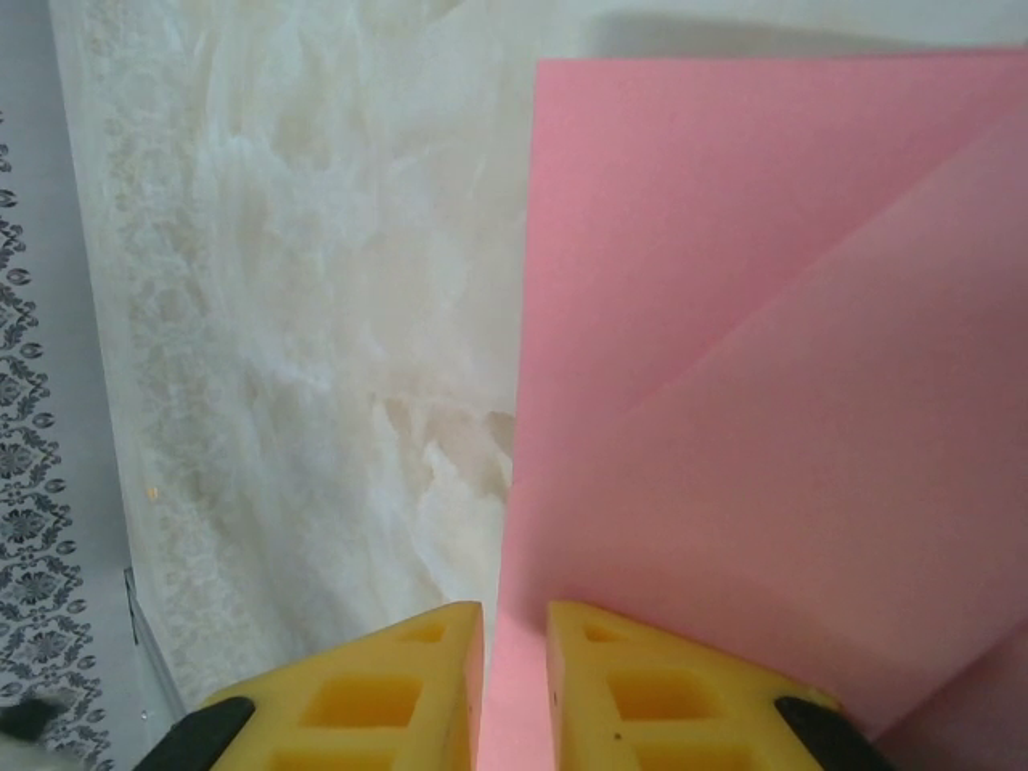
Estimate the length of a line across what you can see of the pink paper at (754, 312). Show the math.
Real span ≈ 6.3 cm
Edge pixels: (754, 61), (754, 659)
Apparent span = 659 - 61 = 598 px
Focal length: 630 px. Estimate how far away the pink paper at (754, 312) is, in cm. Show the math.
Distance = focal length * real span / apparent span = 630 * 6.3 / 598 = 6.6 cm
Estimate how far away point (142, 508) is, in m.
0.426
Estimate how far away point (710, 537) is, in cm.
7.2
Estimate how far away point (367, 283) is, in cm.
13.2
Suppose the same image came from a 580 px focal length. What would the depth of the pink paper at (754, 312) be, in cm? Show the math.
Distance = focal length * real span / apparent span = 580 * 6.3 / 598 = 6.1 cm
